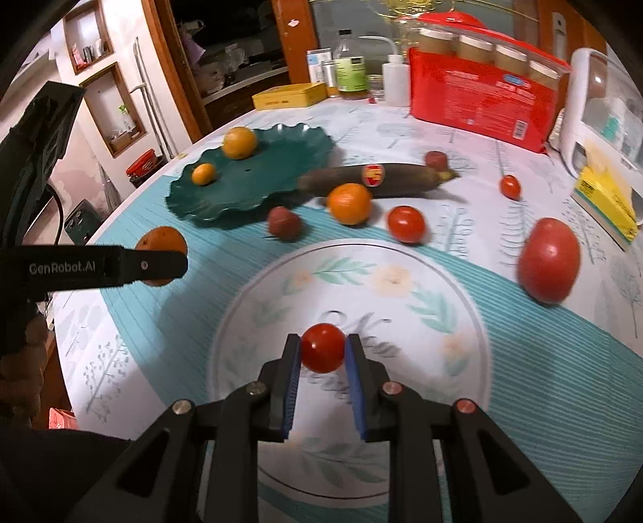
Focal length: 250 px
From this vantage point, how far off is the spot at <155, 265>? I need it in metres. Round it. The spot at <155, 265> sits about 0.13 metres away.
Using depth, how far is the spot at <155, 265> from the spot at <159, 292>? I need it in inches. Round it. About 4 inches apart.
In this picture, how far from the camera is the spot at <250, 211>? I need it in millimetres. Close to 260 millimetres.
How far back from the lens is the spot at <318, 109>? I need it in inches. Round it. Looks like 18 inches.
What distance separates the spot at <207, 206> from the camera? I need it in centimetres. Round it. The spot at <207, 206> sits about 27 centimetres away.
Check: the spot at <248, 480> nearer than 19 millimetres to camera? no
